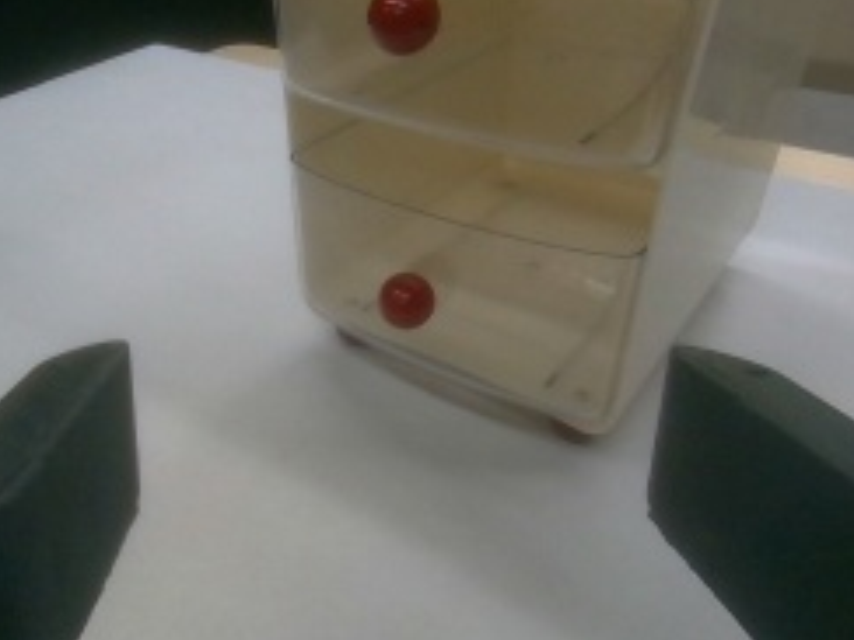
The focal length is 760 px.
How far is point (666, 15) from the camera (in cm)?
16.6
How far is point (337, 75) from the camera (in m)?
0.229
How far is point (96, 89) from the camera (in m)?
0.582
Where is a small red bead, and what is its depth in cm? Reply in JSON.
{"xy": [404, 1], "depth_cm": 17.7}
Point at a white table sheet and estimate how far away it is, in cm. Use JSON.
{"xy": [404, 589], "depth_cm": 21.6}
